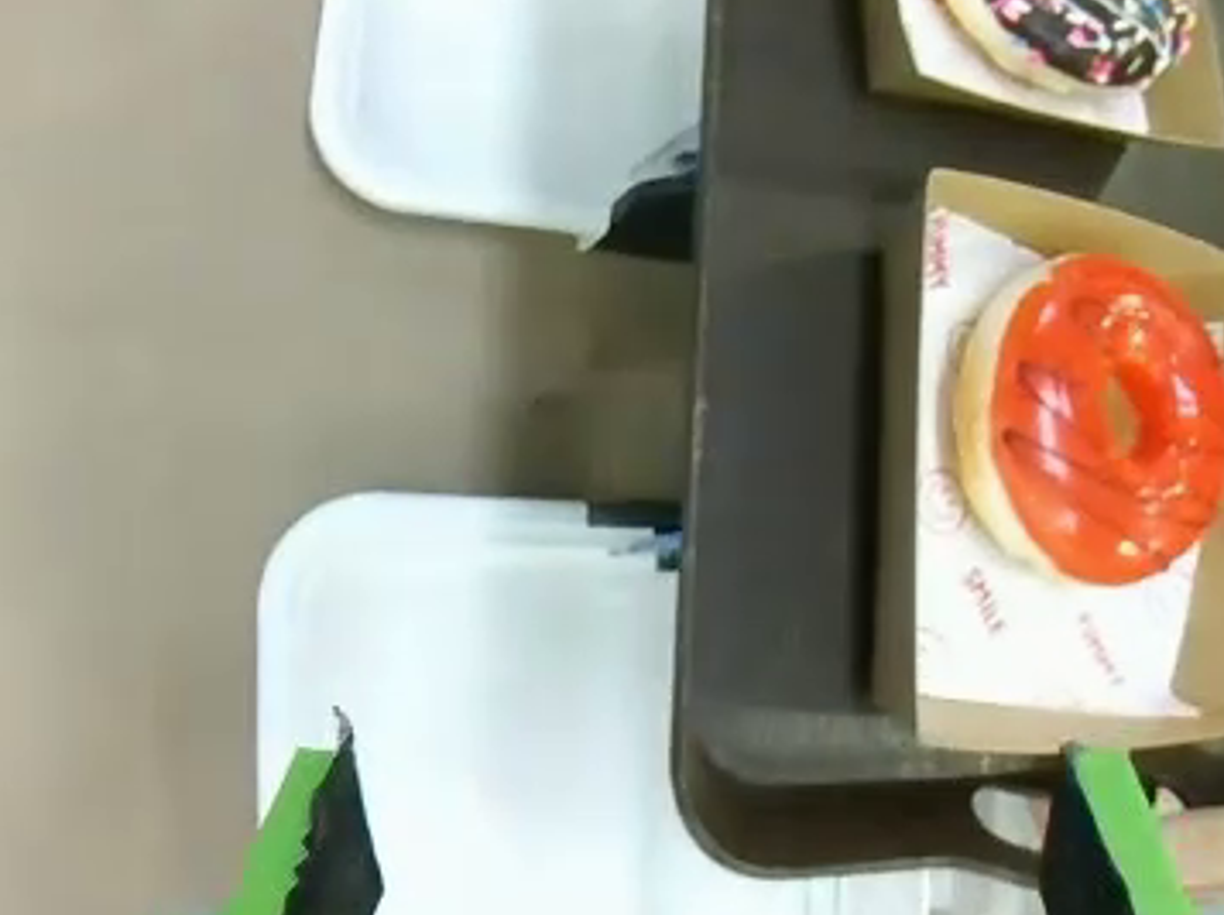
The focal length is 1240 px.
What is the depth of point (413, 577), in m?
0.468
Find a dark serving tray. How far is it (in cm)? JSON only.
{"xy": [800, 779], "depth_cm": 29.9}
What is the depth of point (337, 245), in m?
0.489
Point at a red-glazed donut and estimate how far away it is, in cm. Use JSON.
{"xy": [1098, 505], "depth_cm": 30.1}
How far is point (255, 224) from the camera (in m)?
0.476
